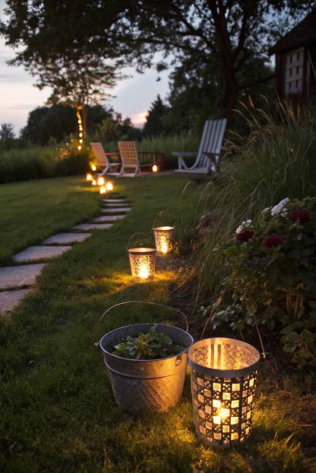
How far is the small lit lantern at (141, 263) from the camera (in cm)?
286.7
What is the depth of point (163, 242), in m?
3.55
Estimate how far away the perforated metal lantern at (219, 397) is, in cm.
130.5
